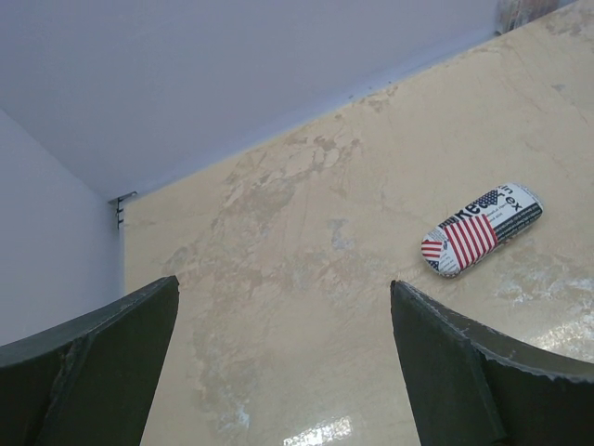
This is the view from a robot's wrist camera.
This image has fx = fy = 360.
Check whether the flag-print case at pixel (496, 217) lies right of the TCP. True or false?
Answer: true
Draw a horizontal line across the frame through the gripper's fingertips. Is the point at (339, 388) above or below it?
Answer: below
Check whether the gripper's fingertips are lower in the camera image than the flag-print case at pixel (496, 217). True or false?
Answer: true
